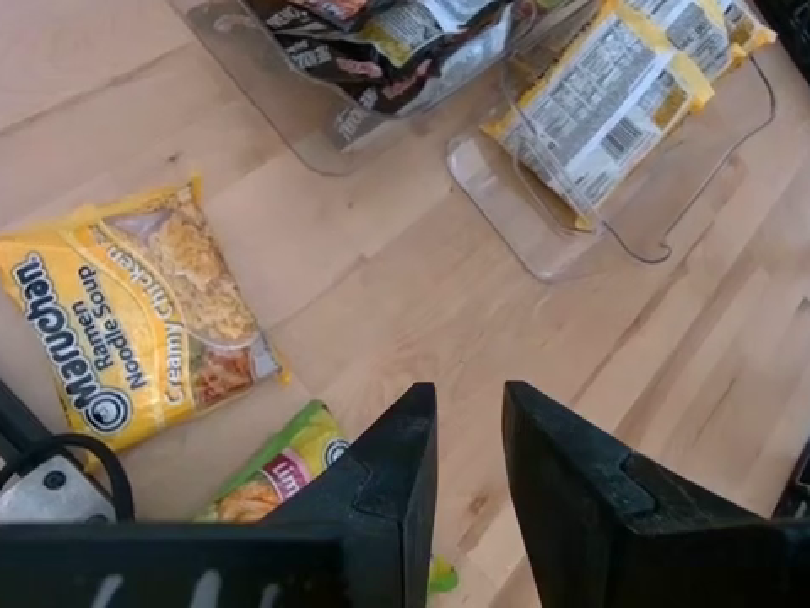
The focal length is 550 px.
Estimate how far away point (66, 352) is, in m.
0.274
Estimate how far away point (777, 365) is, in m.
0.552
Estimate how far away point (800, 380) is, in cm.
56.3
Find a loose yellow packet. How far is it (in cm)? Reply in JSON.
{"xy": [135, 316], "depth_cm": 28.6}
